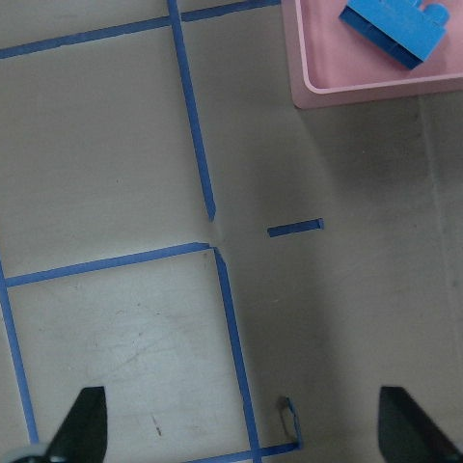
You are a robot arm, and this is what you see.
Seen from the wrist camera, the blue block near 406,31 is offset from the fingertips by 17.5 centimeters to the right.
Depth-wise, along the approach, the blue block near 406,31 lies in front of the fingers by 30.1 centimeters.
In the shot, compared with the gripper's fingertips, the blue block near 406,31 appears higher.
